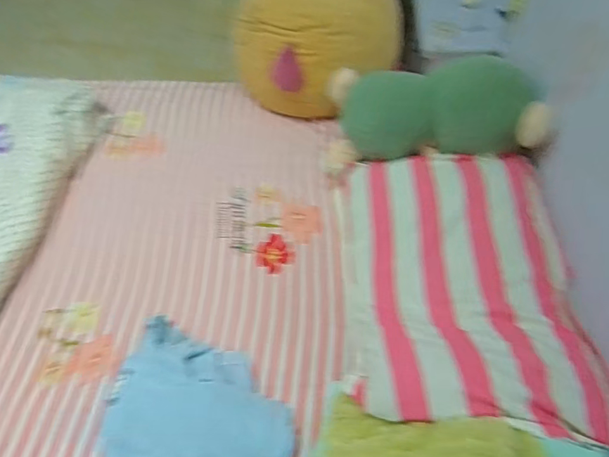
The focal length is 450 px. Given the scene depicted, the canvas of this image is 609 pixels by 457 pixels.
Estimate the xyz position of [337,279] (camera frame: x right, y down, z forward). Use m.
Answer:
(0.075, 0.115, 1.015)

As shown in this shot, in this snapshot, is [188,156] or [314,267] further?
[188,156]

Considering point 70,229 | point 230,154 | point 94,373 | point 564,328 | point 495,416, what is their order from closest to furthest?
point 495,416, point 564,328, point 94,373, point 70,229, point 230,154

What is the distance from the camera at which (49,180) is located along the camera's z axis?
3.787 ft

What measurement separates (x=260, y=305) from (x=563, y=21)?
4.239 ft

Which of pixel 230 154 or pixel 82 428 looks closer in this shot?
pixel 82 428

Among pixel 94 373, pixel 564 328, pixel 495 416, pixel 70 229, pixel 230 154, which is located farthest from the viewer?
pixel 230 154

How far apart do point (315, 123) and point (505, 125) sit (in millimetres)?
521

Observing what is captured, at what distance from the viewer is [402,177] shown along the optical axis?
1057mm

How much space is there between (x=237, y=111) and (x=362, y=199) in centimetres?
53.0

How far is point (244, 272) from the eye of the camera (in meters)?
1.05

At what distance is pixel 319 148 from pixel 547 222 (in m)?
0.60

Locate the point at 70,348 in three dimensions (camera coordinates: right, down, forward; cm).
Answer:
(-49.8, 25.5, 95.7)

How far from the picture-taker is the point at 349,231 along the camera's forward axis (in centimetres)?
104.8

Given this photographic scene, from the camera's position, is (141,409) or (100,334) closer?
(141,409)

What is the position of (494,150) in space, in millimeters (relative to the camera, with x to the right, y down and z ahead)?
(442, -181, 1044)

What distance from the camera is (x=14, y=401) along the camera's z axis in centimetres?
89.7

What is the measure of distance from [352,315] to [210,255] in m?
0.37

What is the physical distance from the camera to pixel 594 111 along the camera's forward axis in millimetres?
1271

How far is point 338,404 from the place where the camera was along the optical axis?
2.447ft

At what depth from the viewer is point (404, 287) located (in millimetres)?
929

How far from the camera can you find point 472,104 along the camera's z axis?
103.9 cm

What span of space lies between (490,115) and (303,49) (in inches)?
20.22
